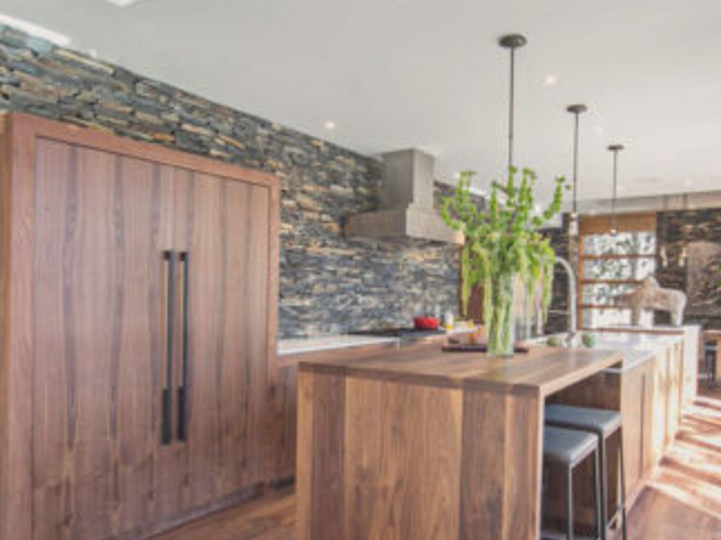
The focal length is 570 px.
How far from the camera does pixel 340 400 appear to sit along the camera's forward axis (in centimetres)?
205

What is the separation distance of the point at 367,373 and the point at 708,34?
7.98ft

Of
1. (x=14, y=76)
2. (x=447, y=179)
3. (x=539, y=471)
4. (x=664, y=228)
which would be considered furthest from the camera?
(x=664, y=228)

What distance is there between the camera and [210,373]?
3.10 m

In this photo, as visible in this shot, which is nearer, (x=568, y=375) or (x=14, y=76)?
(x=568, y=375)

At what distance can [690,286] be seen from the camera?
815 centimetres

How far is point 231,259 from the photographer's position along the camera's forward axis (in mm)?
3243

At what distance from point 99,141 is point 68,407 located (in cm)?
116

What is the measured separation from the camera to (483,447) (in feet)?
5.62

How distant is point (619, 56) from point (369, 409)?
7.99 feet

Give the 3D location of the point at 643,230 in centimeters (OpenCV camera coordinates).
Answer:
(444, -59, 866)

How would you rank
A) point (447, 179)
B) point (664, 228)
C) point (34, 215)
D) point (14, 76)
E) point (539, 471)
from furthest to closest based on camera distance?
point (664, 228) → point (447, 179) → point (14, 76) → point (34, 215) → point (539, 471)

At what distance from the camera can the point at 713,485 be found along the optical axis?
3.38 metres

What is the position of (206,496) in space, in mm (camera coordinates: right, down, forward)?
(-813, 1225, 3058)

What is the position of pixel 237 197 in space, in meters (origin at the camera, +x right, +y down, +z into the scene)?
(-0.65, -0.38, 3.29)

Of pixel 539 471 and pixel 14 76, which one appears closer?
pixel 539 471

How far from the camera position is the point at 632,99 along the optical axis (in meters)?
3.76

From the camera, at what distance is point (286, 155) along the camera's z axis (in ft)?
15.5

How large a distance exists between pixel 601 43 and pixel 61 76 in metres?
2.82

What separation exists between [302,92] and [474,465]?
114 inches

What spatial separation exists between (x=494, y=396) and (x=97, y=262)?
6.15 ft

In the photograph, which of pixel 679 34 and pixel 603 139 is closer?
pixel 679 34

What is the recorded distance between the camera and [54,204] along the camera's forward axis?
2541mm
